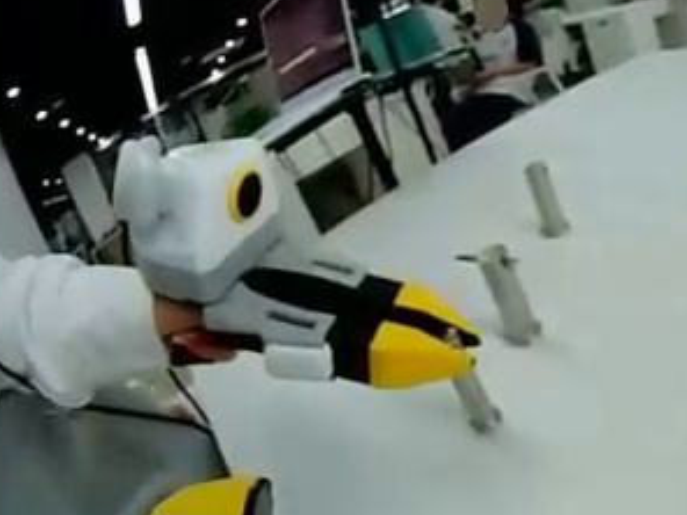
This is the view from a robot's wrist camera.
Question: Which of the spot at (307, 300) and the spot at (444, 502) is the camera farther from?
Answer: spot at (307, 300)

Question: what is the distance from camera to the spot at (386, 172) minus the distance to the spot at (358, 256)
Answer in millimetres. No need to be exact. Just the number.
Answer: 437

Question: camera to the spot at (683, 502) distance pls
Answer in millimetres. No need to be exact. Just the number.
Answer: 145

Question: Could you tell me how far apart the spot at (358, 256) and the spot at (683, 502) really are? Answer in millimetres. No need to be exact. Just the number.
Answer: 461

